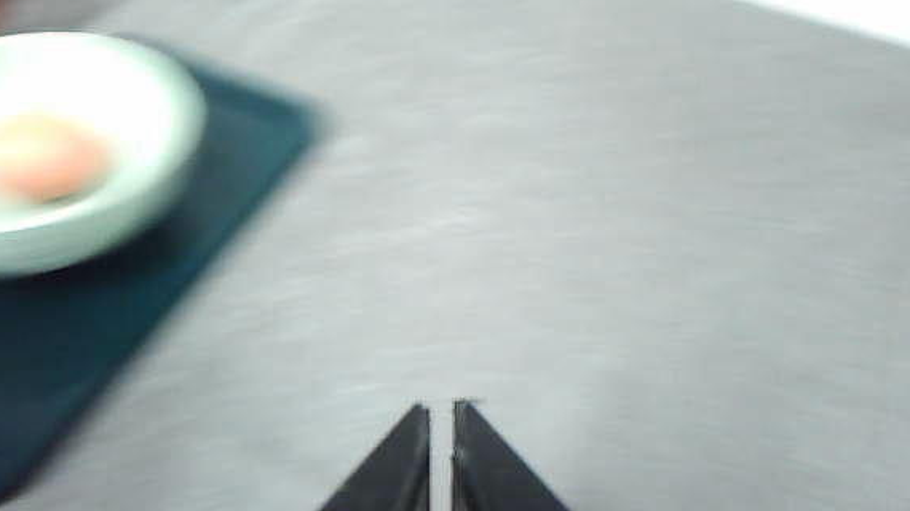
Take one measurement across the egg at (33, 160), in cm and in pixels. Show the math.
Physical size: about 4.2 cm
Edge pixels: (27, 196), (41, 114)
Apparent size = sqrt((41 - 27)^2 + (196 - 114)^2) = 83 px
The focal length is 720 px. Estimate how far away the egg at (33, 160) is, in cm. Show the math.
Distance = focal length * physical size / apparent size = 720 * 4.2 / 83 = 36.4 cm
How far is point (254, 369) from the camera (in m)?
0.320
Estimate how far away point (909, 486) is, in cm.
32.9
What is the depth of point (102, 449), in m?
0.286
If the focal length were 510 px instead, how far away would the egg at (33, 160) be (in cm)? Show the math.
Distance = focal length * physical size / apparent size = 510 * 4.2 / 83 = 25.8 cm
